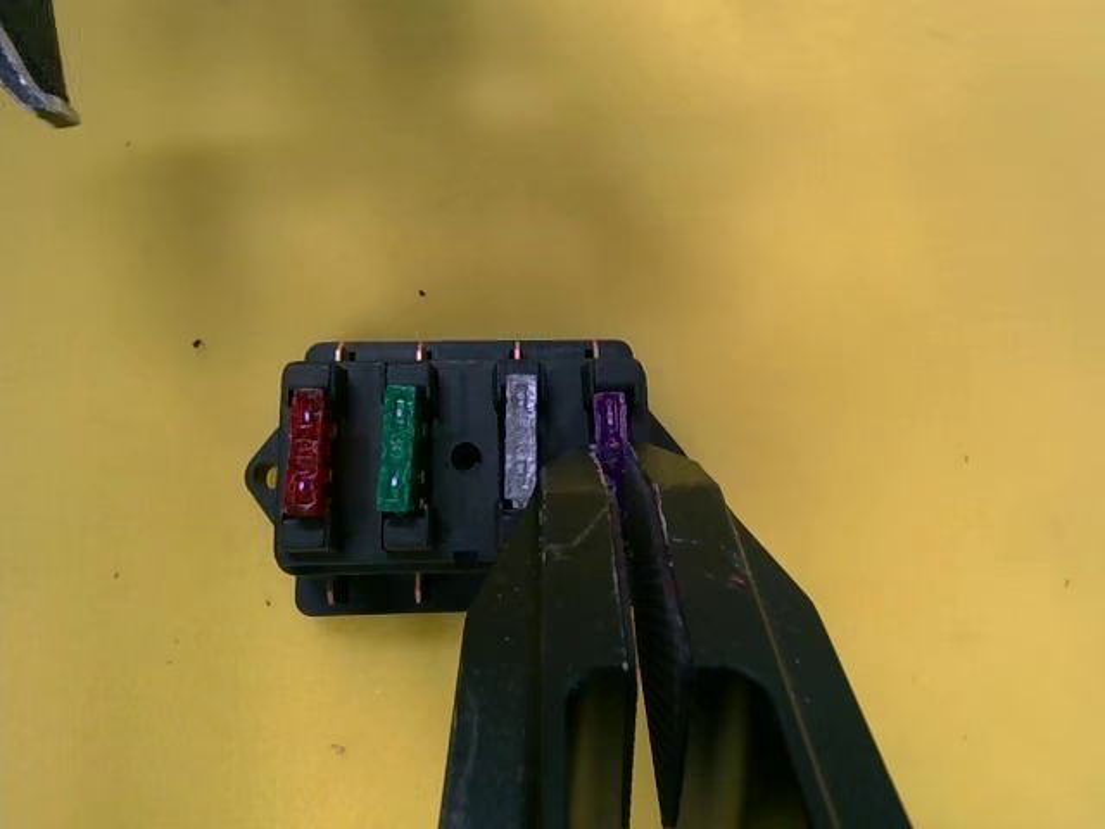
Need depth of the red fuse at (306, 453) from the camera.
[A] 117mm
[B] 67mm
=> A
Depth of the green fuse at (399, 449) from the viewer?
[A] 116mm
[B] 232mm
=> A
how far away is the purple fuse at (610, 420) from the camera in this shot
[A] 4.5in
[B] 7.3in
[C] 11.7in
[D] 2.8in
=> A
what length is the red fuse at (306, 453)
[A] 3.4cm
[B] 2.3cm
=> B
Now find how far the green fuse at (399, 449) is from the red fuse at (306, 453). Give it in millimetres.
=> 17mm
